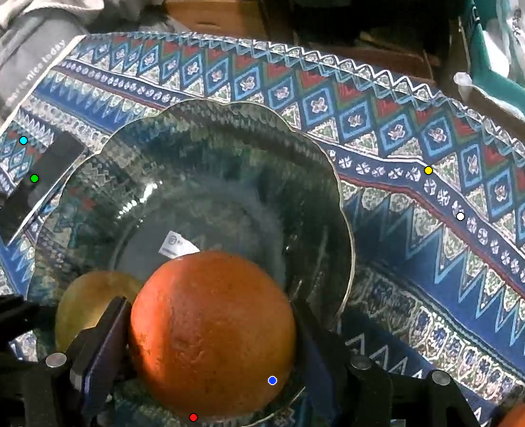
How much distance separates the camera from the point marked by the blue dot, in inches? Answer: approx. 3.4 inches
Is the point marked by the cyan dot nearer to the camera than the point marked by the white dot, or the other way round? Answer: the point marked by the white dot
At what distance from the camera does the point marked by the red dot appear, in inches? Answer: approx. 3.3 inches
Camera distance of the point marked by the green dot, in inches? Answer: approx. 11.3 inches
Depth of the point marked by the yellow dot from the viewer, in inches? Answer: approx. 6.9 inches
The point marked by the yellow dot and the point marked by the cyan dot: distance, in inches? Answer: approx. 19.5 inches
